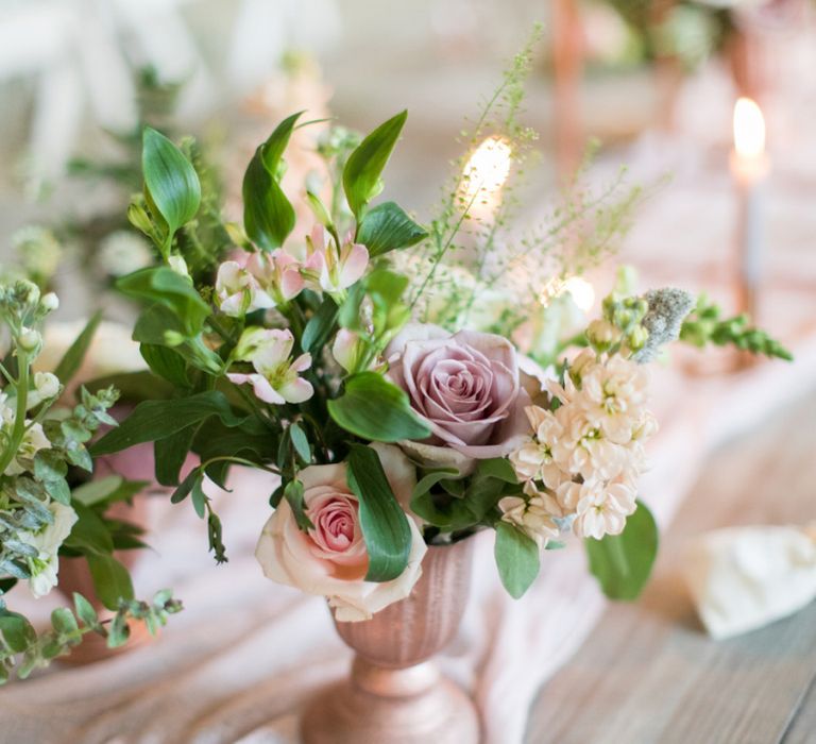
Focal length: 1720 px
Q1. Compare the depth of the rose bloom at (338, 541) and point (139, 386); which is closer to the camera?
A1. The rose bloom at (338, 541).

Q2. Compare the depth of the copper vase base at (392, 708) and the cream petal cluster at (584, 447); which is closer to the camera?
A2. The cream petal cluster.

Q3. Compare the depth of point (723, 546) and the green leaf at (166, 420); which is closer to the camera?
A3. The green leaf at (166, 420).

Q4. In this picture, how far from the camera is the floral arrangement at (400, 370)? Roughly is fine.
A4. Roughly 742 mm.

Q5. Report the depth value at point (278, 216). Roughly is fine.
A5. Roughly 738 mm.

